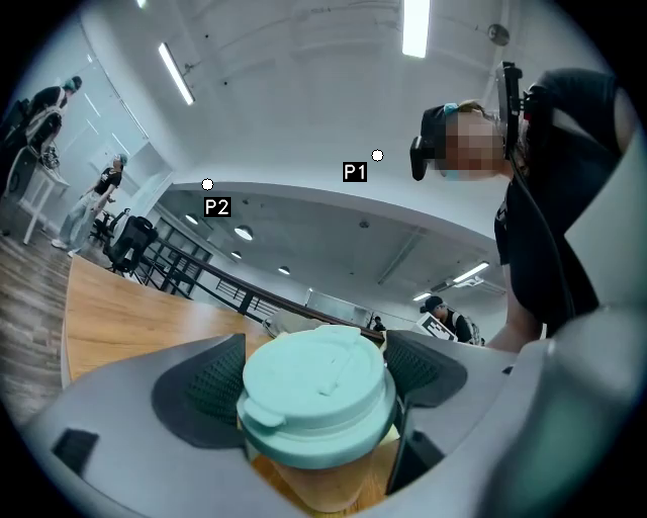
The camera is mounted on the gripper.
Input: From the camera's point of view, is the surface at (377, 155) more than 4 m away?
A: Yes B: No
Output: B: No
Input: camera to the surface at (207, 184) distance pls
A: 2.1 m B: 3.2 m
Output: A: 2.1 m
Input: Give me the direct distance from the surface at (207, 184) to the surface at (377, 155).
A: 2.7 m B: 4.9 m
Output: A: 2.7 m
